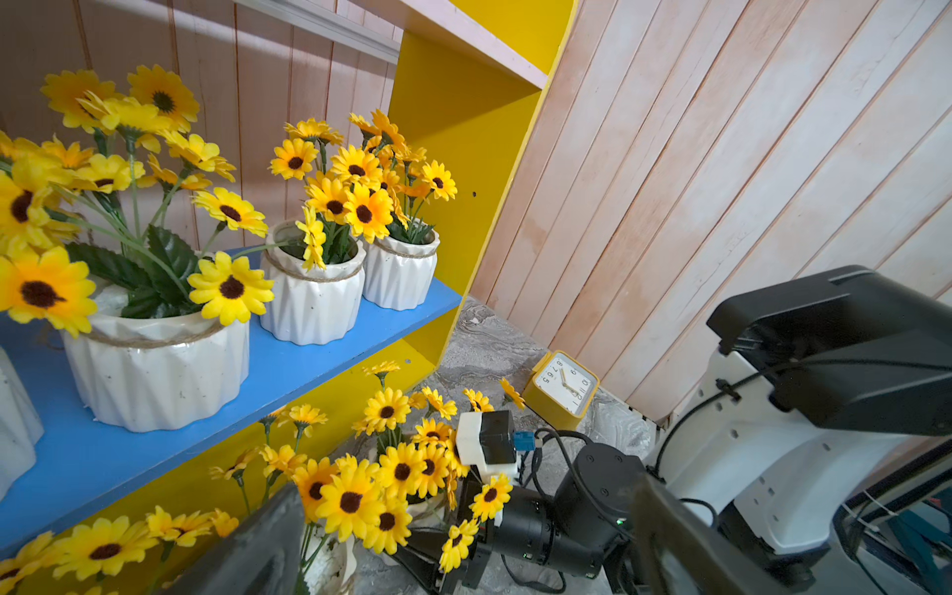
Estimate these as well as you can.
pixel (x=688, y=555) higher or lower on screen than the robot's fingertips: lower
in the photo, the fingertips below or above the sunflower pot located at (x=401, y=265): below
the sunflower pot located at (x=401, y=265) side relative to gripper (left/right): left
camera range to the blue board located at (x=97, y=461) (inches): 7.4
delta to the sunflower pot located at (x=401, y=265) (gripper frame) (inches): 2.8 to the left, 1.6 down, 10.9 forward
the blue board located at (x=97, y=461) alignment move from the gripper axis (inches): 8.3 to the left, 2.8 down
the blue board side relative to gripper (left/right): left
